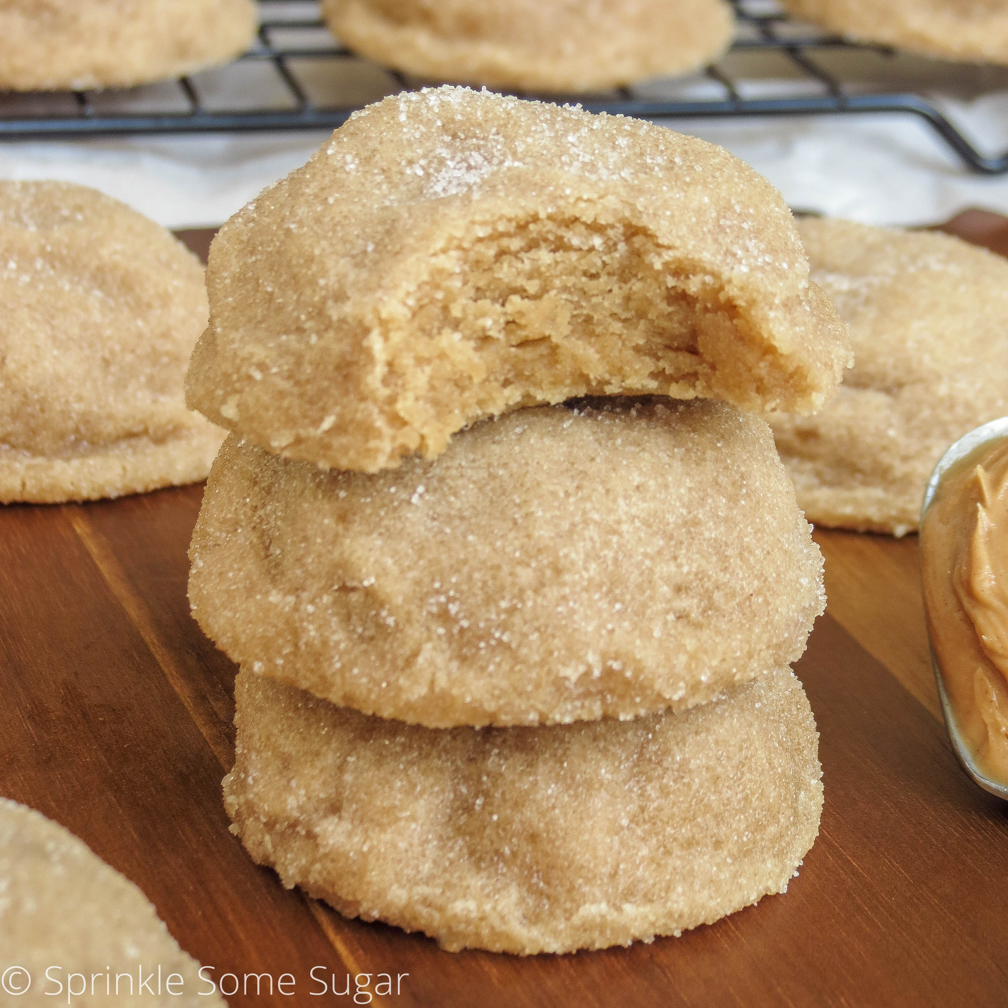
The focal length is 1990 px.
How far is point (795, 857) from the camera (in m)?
0.24
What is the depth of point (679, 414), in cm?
22.7
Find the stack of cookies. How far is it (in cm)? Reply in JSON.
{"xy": [514, 523], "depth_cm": 21.3}
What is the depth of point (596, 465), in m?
0.22
